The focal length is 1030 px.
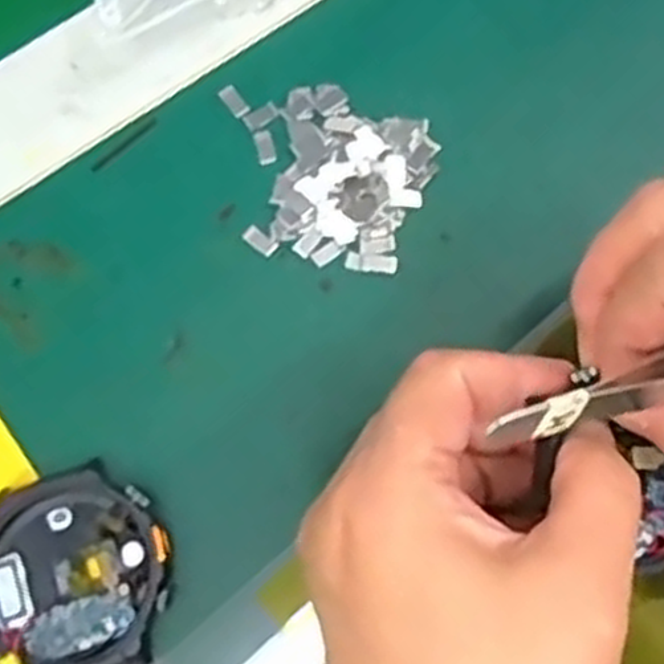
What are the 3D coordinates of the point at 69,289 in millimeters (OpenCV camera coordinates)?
(-76, -13, 311)

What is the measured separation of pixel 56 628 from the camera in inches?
11.10

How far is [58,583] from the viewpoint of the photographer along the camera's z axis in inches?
11.30

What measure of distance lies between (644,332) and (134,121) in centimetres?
17.4

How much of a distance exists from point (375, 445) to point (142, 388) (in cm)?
10.2

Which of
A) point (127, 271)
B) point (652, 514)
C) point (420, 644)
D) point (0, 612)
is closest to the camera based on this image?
point (420, 644)

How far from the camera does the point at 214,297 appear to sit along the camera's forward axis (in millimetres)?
307

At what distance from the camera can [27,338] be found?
308mm

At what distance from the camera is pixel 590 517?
0.22 metres

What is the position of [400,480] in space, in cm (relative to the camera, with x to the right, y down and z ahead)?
(1.5, 3.1, 21.9)

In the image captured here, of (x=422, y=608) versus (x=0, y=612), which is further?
(x=0, y=612)

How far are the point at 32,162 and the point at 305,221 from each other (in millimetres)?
85

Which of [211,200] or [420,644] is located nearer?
[420,644]

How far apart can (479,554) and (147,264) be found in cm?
14.5

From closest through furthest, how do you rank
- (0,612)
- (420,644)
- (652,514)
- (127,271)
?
(420,644) → (652,514) → (0,612) → (127,271)

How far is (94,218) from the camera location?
12.39 inches

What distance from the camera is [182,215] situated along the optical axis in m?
0.31

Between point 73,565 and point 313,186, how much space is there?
0.407ft

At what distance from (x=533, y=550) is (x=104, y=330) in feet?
0.49

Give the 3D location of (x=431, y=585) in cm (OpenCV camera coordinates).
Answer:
(2.0, 5.1, 21.0)

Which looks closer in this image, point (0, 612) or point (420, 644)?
point (420, 644)

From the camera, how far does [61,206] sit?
1.036ft

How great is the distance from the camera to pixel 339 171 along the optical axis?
305 millimetres
